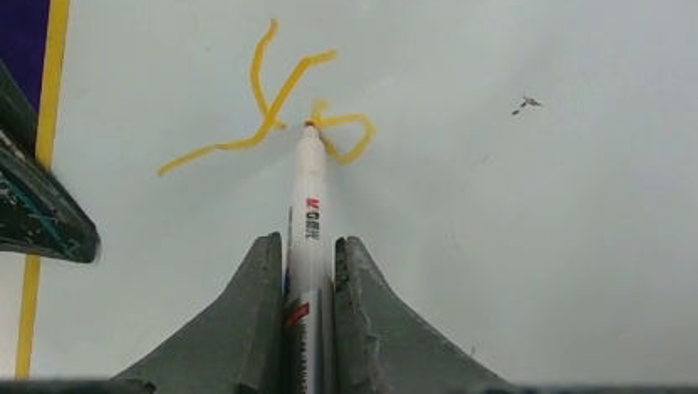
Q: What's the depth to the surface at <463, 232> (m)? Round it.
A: Approximately 0.22 m.
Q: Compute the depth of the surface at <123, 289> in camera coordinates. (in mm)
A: Approximately 262 mm.
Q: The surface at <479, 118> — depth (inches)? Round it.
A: Approximately 8 in.
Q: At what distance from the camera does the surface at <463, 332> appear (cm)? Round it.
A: Approximately 24 cm.
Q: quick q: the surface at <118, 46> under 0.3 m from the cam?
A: Yes.
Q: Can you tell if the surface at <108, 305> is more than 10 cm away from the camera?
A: Yes.
